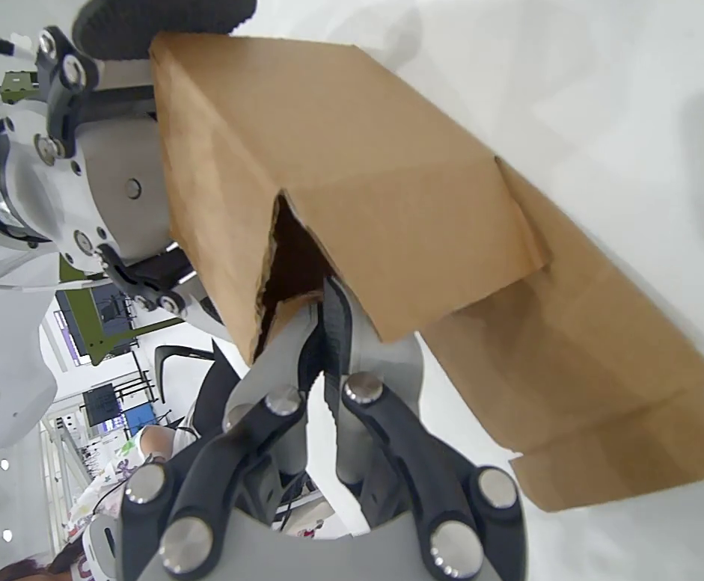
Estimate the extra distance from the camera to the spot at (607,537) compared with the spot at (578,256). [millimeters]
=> Around 22 millimeters, I think.
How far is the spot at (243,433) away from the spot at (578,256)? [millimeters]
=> Roughly 99 millimeters.
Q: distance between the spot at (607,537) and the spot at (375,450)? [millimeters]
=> approx 112 millimeters
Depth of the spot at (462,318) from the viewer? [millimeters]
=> The depth is 141 millimeters.
